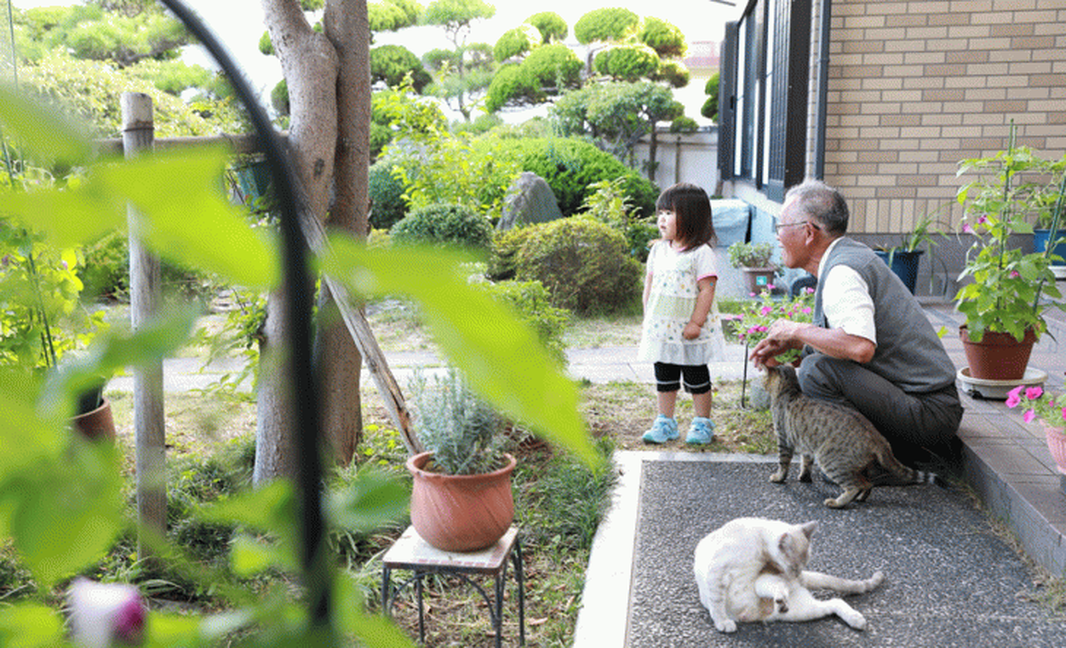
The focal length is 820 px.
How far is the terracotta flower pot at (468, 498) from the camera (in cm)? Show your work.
Endpoints: (410, 502), (514, 502)
Real size ≈ 29.7 cm
Size in the image = 514 − 410 = 104 px
Depth = focal length × real size / size in the image = 820 × 29.7 / 104 = 234.2 cm
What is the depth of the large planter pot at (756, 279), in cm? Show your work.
Endpoints: (741, 269), (775, 269)
Real size ≈ 31.7 cm
Size in the image = 775 − 741 = 34 px
Depth = focal length × real size / size in the image = 820 × 31.7 / 34 = 764.5 cm
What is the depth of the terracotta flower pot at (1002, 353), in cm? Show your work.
Endpoints: (959, 337), (1036, 337)
Real size ≈ 36.3 cm
Size in the image = 1036 − 959 = 77 px
Depth = focal length × real size / size in the image = 820 × 36.3 / 77 = 386.6 cm
